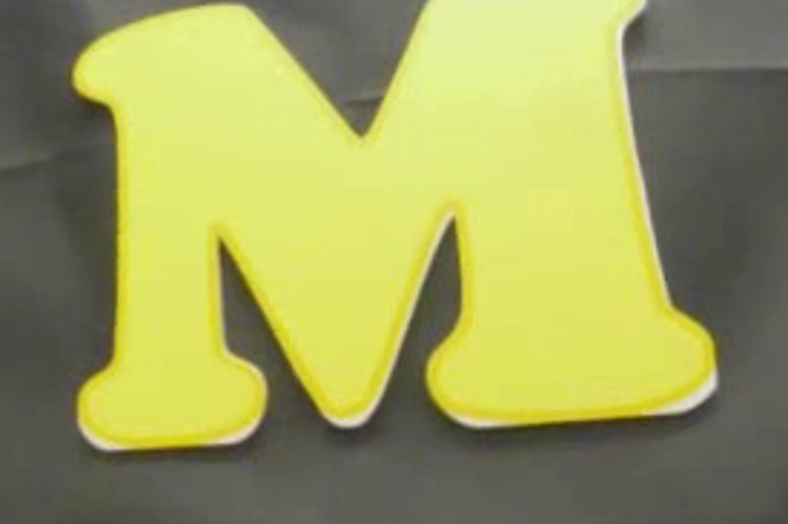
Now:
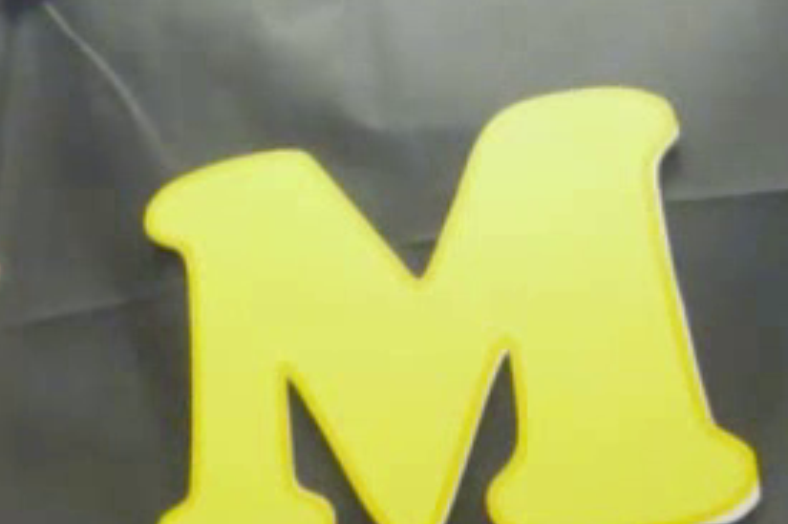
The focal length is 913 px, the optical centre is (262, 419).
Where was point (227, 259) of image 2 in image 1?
[159, 112]
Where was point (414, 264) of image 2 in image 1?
[357, 122]
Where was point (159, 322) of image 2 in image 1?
[86, 178]
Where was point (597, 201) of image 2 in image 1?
[555, 66]
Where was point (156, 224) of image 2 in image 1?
[86, 78]
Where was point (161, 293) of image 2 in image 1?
[90, 148]
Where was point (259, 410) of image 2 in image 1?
[188, 271]
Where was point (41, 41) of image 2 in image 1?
out of view
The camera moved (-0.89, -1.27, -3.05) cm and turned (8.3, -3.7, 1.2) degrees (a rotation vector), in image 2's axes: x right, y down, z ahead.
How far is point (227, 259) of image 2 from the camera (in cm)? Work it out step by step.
Same point in image 1: (159, 112)
Lens distortion: too large to triangulate
Estimated depth ≈ 62.2 cm
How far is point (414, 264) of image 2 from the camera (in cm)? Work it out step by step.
Same point in image 1: (357, 122)
Lens distortion: too large to triangulate
Estimated depth ≈ 57.1 cm
